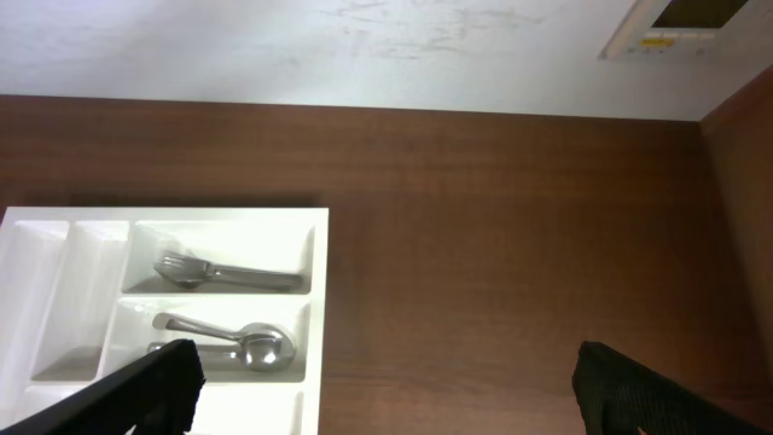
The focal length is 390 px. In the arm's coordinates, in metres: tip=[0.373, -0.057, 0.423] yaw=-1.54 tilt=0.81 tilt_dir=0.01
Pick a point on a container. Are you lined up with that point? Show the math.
Container: pixel (317, 301)
Going straight down, the gripper lands at: (376, 371)
Error right in the image ≈ -0.074 m
Error up in the image ≈ 0.078 m
Image right, in the arm's axes = (cos(yaw), sin(yaw)) = (cos(-1.54), sin(-1.54)) = (0.031, -1.000)
Image up, in the arm's axes = (-sin(yaw), cos(yaw)) = (1.000, 0.031)
Move = error right * image right + error up * image up = -0.074 * (0.031, -1.000) + 0.078 * (1.000, 0.031) = (0.076, 0.076) m
New position = tip + move = (0.373, -0.057) + (0.076, 0.076) = (0.449, 0.019) m
Distance to move = sqrt(0.076^2 + 0.076^2) = 0.107 m
Lined up (within 0.02 m)? 0.107 >= 0.02, so no
